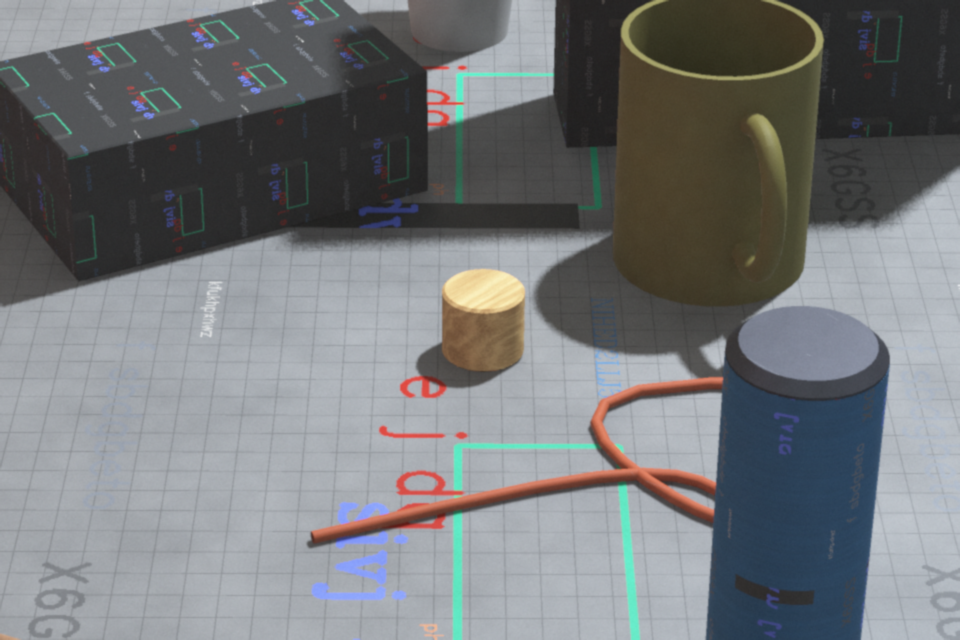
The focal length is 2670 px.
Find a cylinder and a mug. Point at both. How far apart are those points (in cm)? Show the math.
Cylinder: at (483, 320), depth ≈ 107.3 cm
Mug: at (715, 148), depth ≈ 109.2 cm
Difference in the image plane ≈ 11.8 cm
Depth difference = 109.2 - 107.3 = 1.9 cm
Distance = √(difference in the image plane² + depth difference²) = √(11.8² + 1.9²) = 12.0 cm
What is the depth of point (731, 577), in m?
0.888
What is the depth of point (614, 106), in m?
1.241
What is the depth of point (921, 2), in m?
1.226
